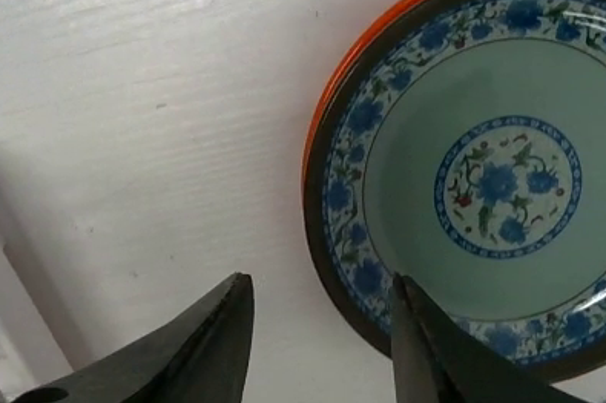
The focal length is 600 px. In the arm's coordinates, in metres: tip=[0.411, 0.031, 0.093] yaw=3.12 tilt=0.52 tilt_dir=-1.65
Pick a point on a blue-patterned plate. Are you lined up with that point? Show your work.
Blue-patterned plate: pixel (528, 140)
Where the gripper would land: (323, 206)
Error right in the image ≈ 0.072 m
Error up in the image ≈ 0.021 m
Image right, in the arm's axes = (cos(yaw), sin(yaw)) = (cos(3.12), sin(3.12)) = (-1.000, 0.022)
Image up, in the arm's axes = (-sin(yaw), cos(yaw)) = (-0.022, -1.000)
Move = error right × image right + error up × image up = 0.072 × (-1.000, 0.022) + 0.021 × (-0.022, -1.000) = (-0.072, -0.019) m
New position = tip + move = (0.411, 0.031) + (-0.072, -0.019) = (0.339, 0.012) m
Distance to move = √((-0.072)² + (-0.019)²) = 0.074 m
Lined up (within 0.02 m)? 0.074 ≥ 0.02, so no
